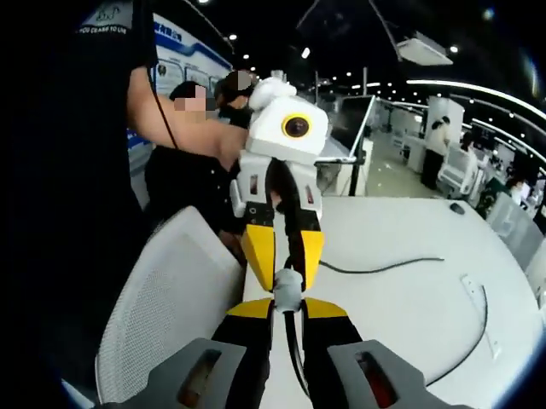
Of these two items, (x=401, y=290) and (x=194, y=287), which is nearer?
(x=194, y=287)

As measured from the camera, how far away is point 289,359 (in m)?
0.22

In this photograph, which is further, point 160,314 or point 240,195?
point 160,314

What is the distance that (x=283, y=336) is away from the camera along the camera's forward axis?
255mm

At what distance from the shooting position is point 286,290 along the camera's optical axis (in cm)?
11.2

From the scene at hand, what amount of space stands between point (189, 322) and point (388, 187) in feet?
9.44

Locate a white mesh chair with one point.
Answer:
[161, 290]

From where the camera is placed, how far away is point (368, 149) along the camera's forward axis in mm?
1776

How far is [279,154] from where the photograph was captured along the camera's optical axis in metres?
0.17

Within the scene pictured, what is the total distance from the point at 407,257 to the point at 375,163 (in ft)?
11.40

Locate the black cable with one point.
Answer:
[293,340]

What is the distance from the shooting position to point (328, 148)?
2.239ft

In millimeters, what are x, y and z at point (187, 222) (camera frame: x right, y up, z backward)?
(-176, -21, -307)

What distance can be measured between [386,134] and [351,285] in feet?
16.77

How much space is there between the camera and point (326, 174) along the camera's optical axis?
7.736 ft

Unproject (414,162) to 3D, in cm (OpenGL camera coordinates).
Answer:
(278.4, 104.1, -294.0)

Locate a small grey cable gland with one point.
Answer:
[288,290]

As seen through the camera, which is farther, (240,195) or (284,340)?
(284,340)

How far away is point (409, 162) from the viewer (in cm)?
310.7

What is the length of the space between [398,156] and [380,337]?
15.076ft
